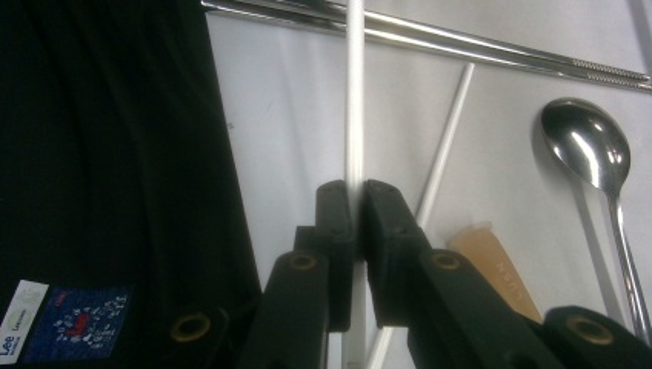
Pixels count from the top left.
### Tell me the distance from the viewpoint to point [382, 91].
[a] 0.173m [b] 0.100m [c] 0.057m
[a] 0.173m

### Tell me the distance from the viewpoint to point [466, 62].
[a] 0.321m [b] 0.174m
[b] 0.174m

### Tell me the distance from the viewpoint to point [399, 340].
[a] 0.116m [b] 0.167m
[b] 0.167m

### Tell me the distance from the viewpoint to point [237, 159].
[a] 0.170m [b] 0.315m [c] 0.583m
[a] 0.170m

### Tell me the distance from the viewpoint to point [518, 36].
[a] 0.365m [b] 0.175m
[b] 0.175m

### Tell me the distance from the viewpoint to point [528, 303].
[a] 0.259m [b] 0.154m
[b] 0.154m

